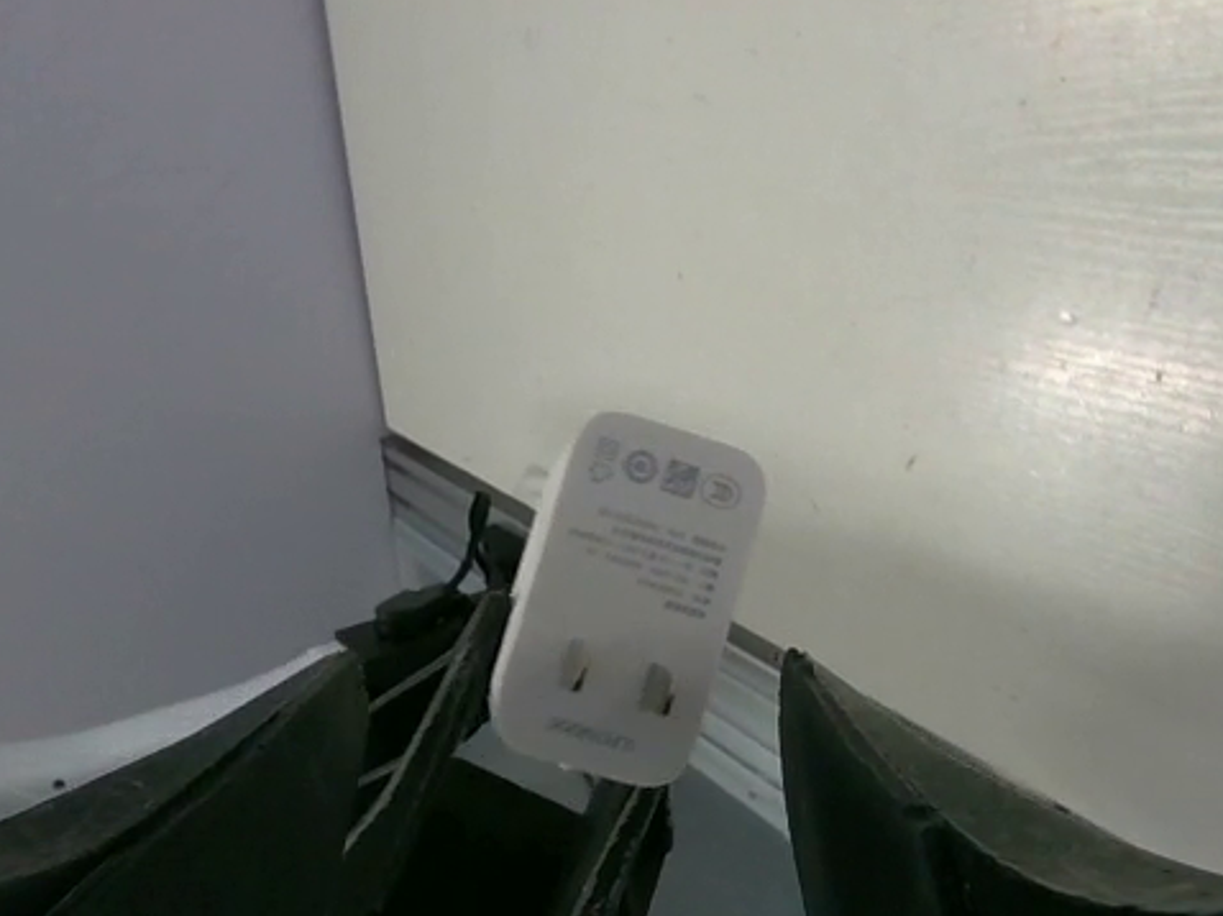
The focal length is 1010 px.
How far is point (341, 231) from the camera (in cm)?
79.3
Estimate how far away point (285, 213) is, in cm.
76.5
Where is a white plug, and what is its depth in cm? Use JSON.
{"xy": [648, 515], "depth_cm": 15.4}
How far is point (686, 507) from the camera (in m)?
0.154
